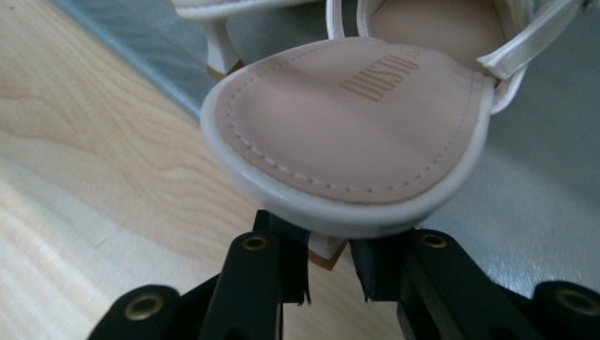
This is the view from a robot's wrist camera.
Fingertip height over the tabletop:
4 centimetres
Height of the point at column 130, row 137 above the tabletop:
0 centimetres
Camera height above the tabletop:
14 centimetres
